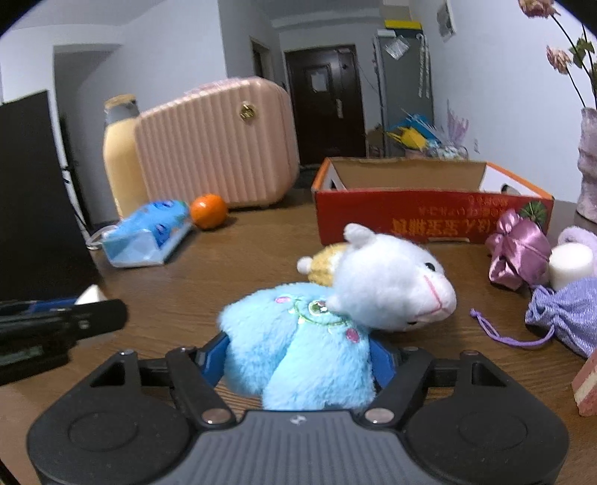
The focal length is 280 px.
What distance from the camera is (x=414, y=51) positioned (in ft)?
6.59

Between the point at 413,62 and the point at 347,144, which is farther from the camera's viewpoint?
the point at 347,144

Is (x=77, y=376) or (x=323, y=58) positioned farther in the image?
(x=323, y=58)

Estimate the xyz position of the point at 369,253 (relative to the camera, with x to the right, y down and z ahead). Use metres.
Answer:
(0.030, -0.007, 0.117)

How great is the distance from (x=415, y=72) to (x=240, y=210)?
2848mm

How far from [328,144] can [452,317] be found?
4.75 metres

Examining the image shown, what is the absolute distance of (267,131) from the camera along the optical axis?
1.357 feet

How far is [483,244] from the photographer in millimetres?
299

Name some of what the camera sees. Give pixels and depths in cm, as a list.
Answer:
- open orange box [429,213]: 29.3 cm
- plush llama [310,336]: 12.5 cm

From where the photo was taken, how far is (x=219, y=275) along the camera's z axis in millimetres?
314

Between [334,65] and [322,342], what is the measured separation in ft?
16.04

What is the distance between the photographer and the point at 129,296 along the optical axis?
29.9cm

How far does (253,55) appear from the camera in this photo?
2883 millimetres

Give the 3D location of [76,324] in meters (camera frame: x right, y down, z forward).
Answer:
(-0.101, 0.025, 0.094)

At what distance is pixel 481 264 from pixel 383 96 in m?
2.85

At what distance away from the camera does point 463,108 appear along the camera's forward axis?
153.1 cm

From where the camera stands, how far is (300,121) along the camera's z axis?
4.26 m

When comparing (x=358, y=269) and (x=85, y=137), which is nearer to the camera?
(x=358, y=269)
